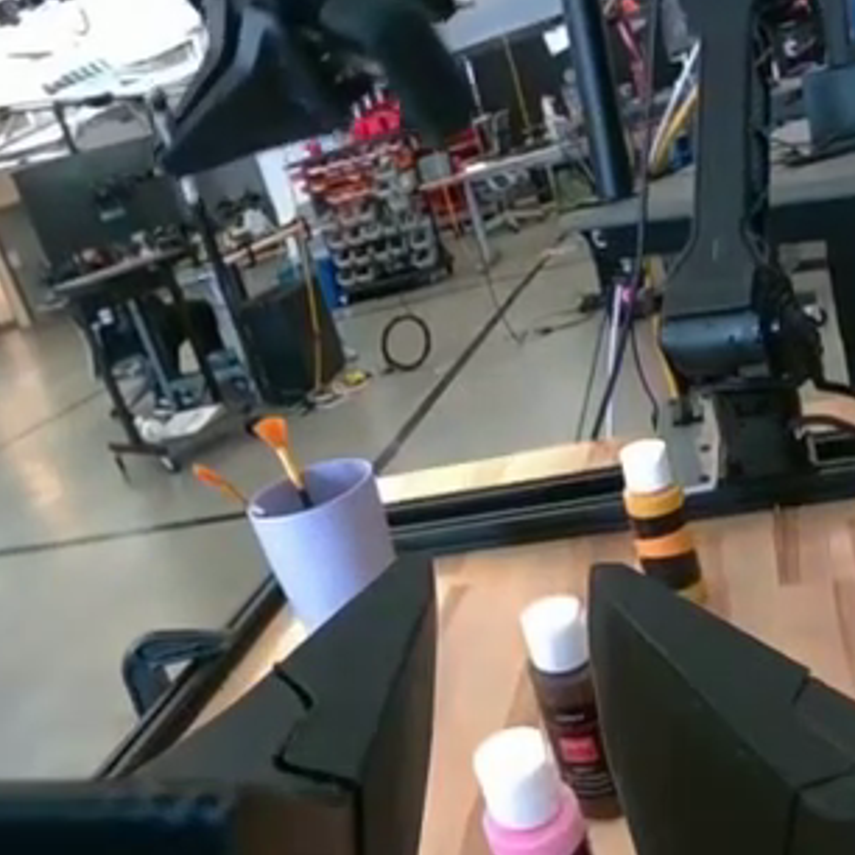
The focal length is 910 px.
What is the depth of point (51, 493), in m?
4.470
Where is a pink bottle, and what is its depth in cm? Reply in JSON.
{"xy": [537, 834], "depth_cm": 30.1}
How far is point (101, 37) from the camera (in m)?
5.259
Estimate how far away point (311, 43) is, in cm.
36.1
